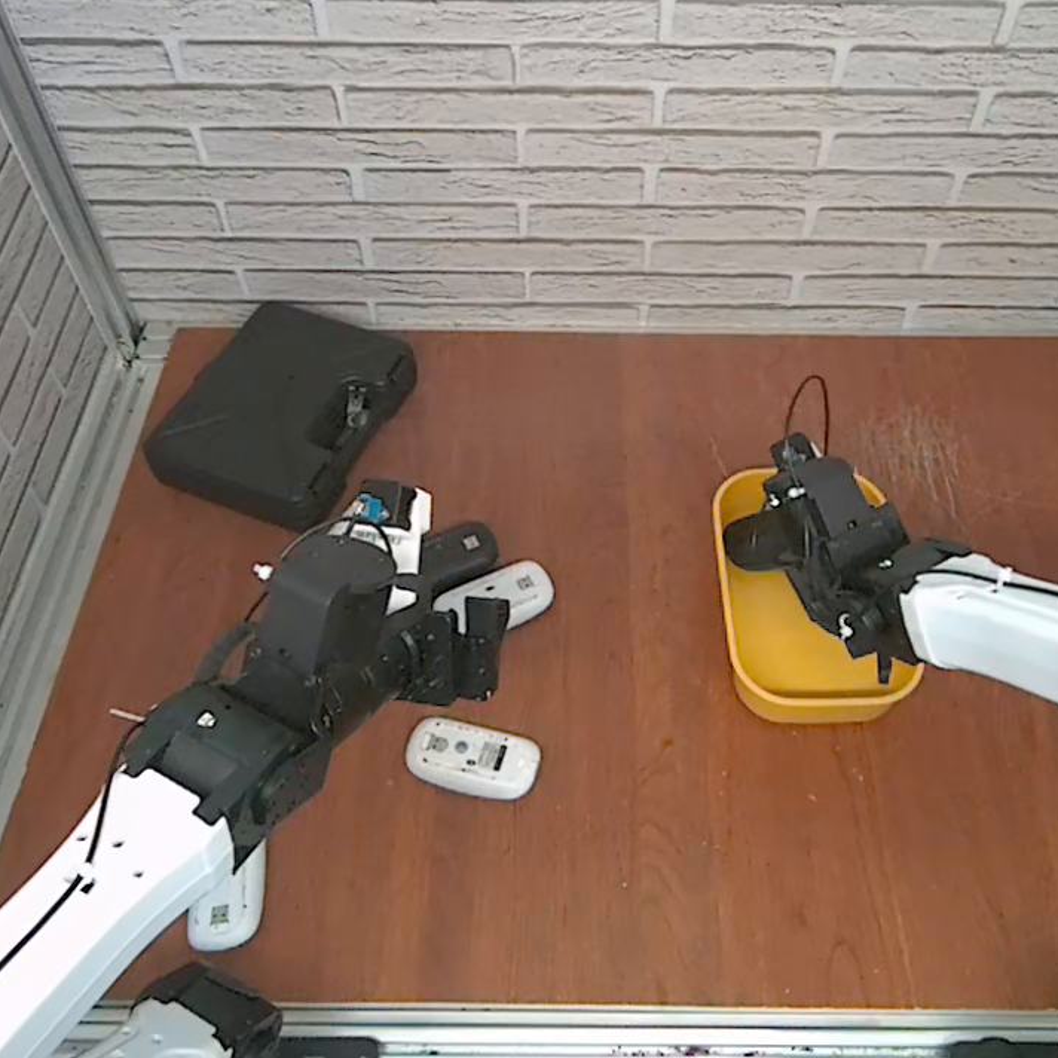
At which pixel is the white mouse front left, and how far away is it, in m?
(229, 916), 0.813 m
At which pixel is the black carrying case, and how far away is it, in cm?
(269, 427), 107.0 cm
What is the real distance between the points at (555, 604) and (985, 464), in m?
0.479
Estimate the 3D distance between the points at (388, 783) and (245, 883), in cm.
13.3
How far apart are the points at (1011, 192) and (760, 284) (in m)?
0.277
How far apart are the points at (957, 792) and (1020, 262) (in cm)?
60.0
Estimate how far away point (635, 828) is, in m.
0.880
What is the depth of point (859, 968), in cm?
81.8
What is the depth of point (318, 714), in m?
0.582
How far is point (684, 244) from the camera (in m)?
1.174
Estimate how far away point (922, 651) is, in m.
0.676
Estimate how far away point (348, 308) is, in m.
1.248
